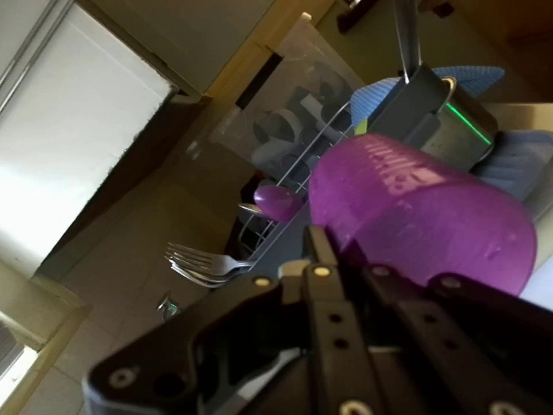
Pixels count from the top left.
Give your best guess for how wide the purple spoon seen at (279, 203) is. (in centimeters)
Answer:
4.4
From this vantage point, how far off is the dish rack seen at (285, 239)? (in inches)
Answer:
16.4
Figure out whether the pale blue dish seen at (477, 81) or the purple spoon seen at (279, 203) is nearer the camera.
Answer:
purple spoon
